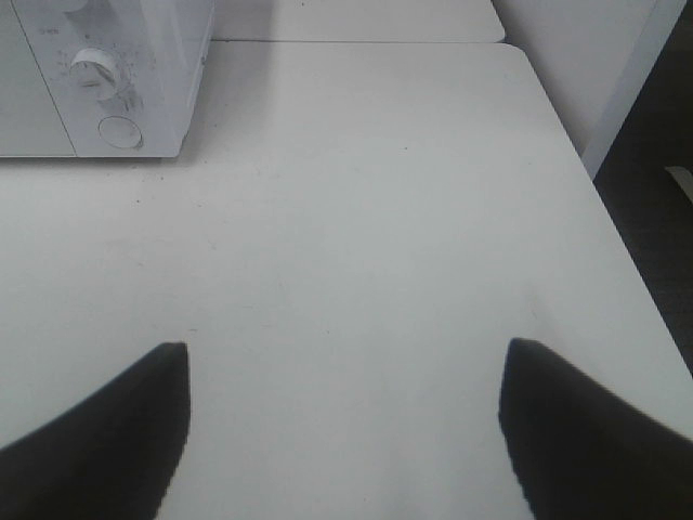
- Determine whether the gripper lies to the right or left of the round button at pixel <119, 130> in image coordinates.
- Right
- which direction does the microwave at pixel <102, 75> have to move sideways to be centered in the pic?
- Right
